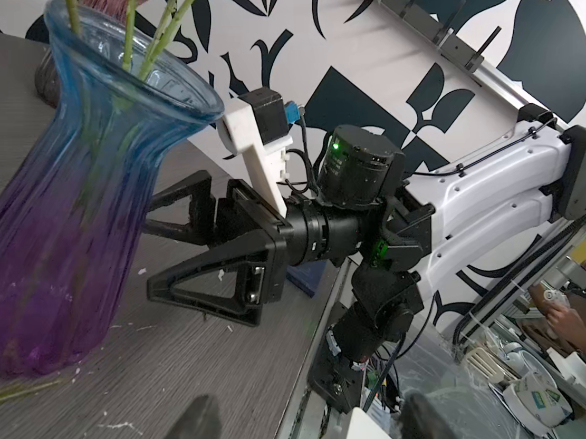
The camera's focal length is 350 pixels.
How much extra depth does the surface at (x=394, y=423) have over the surface at (x=166, y=367), in centimeters?
Answer:
12.5cm
Tell me which of the surface at (x=59, y=271) and the surface at (x=126, y=354) is more distant from the lens.
Answer:
The surface at (x=126, y=354)
Estimate the distance from the camera to the surface at (x=340, y=192). In centimeters, please.
Answer:
31.0cm
